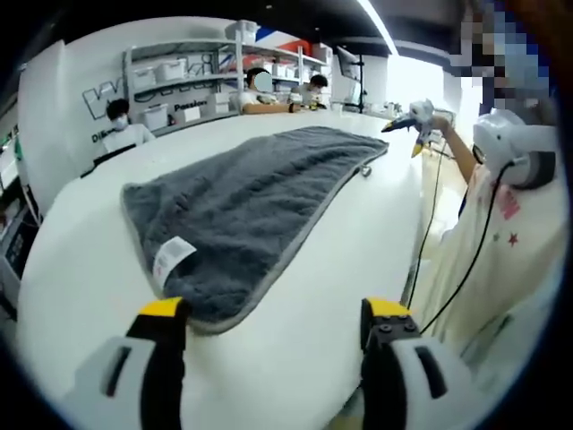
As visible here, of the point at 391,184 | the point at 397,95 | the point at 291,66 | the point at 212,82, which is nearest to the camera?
the point at 391,184

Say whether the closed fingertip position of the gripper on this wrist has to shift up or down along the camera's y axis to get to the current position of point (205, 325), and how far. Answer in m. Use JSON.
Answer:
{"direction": "down", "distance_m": 0.029}

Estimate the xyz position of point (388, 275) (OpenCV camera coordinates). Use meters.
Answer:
(0.098, 0.055, 0.146)

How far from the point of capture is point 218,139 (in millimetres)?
583

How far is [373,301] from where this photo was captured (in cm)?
9.8

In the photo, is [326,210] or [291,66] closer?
[326,210]

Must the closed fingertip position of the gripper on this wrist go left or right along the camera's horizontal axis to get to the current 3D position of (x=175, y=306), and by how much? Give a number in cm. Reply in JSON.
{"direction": "left", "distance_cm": 5.7}

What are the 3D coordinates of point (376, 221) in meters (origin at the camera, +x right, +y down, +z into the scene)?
(0.116, 0.008, 0.209)

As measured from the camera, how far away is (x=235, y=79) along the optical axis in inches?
103.57

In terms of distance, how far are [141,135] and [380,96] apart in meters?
5.800

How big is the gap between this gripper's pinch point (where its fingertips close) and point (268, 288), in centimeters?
2.1

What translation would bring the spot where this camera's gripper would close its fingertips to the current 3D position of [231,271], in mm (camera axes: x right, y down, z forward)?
(-38, -4, 23)

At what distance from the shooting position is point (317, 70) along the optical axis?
3837 millimetres

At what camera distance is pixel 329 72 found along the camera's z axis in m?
3.993

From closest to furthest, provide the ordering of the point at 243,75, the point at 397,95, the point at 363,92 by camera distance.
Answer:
the point at 363,92, the point at 243,75, the point at 397,95

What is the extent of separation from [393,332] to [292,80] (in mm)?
4290

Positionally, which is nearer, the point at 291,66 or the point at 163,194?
the point at 163,194

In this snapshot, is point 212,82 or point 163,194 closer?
point 163,194

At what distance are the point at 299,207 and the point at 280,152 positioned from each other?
0.668ft

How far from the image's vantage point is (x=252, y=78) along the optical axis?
1.492 metres

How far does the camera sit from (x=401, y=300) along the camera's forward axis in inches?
4.89

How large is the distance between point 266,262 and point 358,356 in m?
0.106

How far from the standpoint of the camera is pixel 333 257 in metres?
0.168

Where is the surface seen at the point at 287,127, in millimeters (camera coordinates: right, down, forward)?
(28, -350, 702)

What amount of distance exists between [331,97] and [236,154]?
545.6 cm

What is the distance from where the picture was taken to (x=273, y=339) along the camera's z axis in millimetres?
108

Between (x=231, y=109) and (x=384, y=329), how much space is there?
3028 mm
